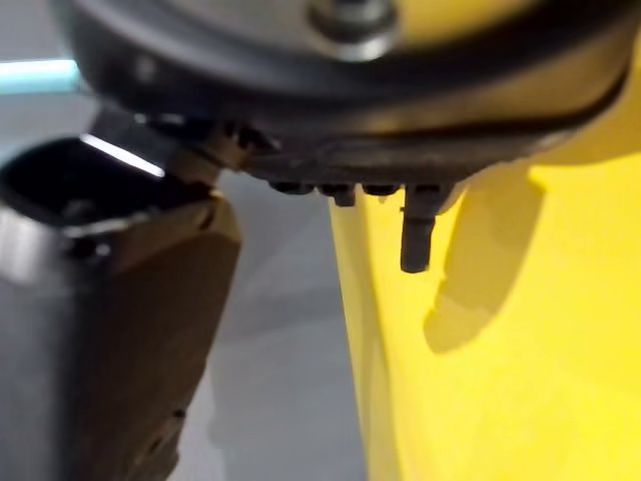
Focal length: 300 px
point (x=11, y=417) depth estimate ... 4.0 cm
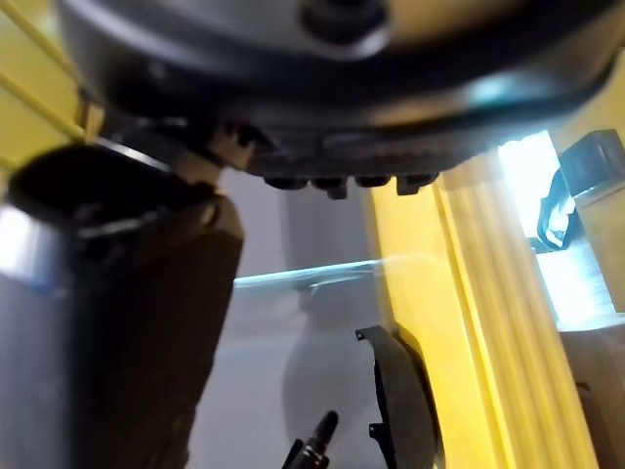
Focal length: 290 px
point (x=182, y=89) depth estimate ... 4.7 cm
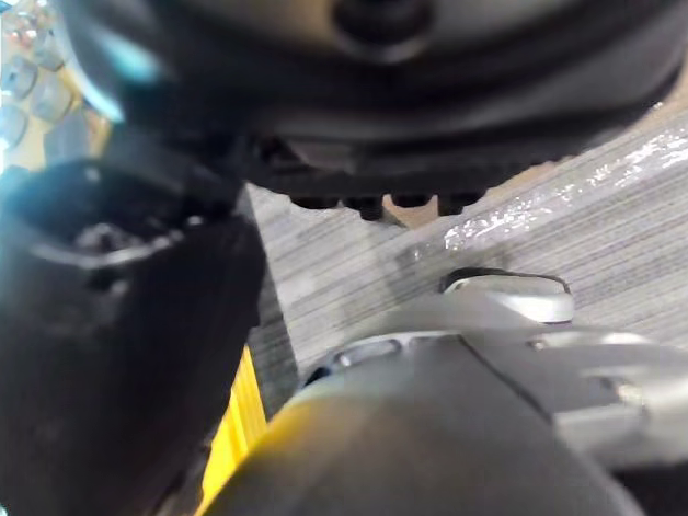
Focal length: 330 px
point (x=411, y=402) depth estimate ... 8.4 cm
